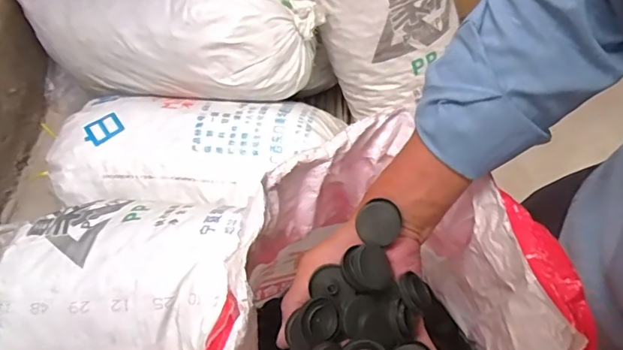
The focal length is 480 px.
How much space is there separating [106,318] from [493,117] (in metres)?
0.767

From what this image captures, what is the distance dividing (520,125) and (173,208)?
0.747m

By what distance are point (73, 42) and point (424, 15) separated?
0.869 meters

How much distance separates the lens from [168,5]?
1116 mm

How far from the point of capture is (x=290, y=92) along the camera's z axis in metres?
1.211

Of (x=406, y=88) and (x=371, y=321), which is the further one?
(x=406, y=88)

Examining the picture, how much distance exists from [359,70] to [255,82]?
27.6 centimetres

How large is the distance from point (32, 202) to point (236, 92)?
0.739m

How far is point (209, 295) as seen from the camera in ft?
2.655

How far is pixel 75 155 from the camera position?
1.122 metres

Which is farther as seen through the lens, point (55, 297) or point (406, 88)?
point (406, 88)

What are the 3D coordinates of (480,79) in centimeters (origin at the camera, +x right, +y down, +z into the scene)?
(11.6, -6.6, 33.0)

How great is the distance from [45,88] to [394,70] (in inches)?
42.99

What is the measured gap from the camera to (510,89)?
32.4cm

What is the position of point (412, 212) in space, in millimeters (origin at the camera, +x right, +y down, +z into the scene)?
(77, 29, 369)

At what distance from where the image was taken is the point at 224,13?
1.058 metres

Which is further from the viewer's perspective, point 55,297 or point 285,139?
point 285,139

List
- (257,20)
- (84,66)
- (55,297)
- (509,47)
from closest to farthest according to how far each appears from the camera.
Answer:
(509,47), (55,297), (257,20), (84,66)

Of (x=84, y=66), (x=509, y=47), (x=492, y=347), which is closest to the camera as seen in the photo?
(x=509, y=47)

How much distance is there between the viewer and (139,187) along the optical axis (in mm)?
1105

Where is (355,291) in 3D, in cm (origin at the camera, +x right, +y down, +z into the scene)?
(3.2, 8.4, 34.8)

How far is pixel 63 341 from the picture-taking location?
86.6 centimetres

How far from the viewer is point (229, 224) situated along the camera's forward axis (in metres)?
0.873
